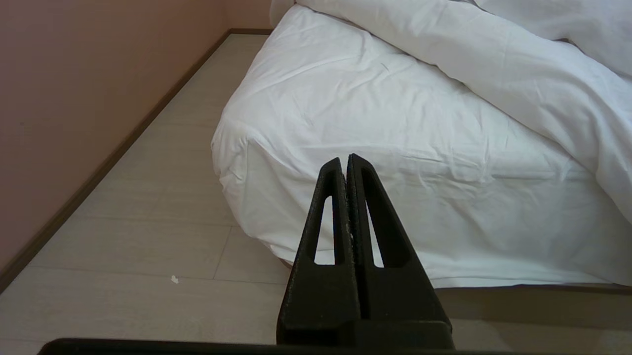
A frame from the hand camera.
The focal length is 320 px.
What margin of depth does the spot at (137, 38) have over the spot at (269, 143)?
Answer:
about 35.7 in
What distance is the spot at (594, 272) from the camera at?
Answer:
about 20.8 in
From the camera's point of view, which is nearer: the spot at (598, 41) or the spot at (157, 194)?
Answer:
the spot at (598, 41)
